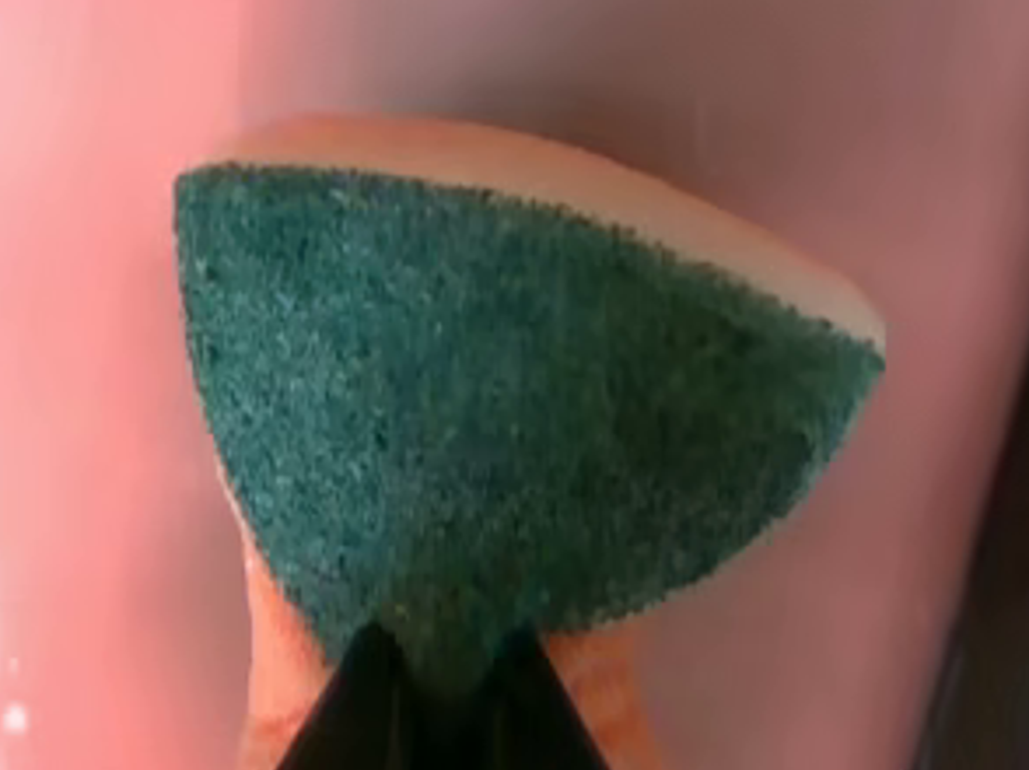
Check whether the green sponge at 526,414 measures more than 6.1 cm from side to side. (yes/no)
no
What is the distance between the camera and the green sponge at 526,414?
roughly 8.7 cm
